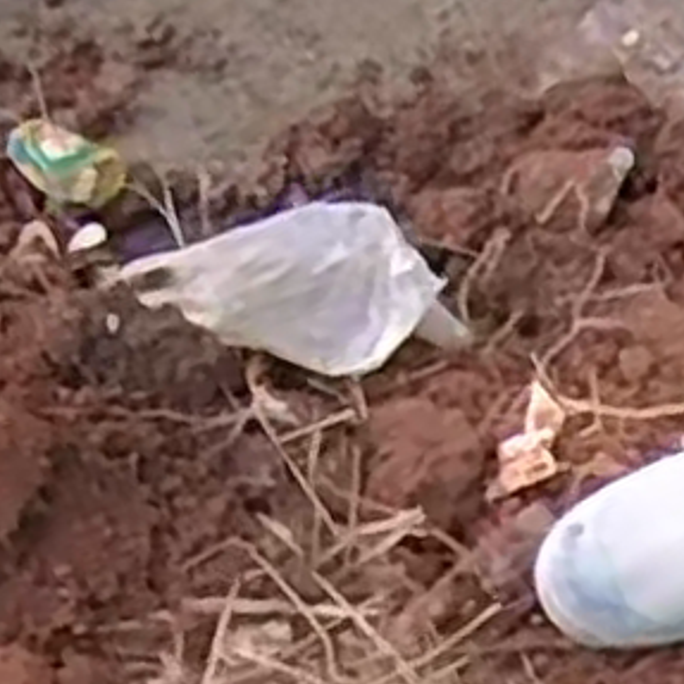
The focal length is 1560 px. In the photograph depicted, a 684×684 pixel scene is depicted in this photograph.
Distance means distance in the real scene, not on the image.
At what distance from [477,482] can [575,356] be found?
14.1cm

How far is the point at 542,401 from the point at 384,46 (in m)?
0.607

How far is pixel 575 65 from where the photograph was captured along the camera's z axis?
1.501 metres

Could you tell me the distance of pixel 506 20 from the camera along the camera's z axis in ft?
5.064

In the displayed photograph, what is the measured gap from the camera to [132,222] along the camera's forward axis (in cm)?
134.7

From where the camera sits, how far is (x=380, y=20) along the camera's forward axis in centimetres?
156.0

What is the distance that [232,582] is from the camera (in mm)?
928

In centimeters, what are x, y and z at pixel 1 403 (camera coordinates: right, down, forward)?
(-20.1, 3.6, 91.9)

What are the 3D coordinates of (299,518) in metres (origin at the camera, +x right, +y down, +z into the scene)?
(-0.027, 0.109, 0.972)

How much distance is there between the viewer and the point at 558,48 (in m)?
1.517

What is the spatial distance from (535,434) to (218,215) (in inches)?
18.72

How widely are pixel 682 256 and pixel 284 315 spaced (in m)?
0.335

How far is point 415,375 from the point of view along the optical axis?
1.083 m

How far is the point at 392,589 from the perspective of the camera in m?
0.941

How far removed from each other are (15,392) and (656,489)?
378 millimetres

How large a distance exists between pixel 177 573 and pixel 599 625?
24.5 centimetres

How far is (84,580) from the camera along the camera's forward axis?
0.891 m

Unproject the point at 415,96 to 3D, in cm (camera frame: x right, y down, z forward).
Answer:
(7.0, -23.3, 148.0)
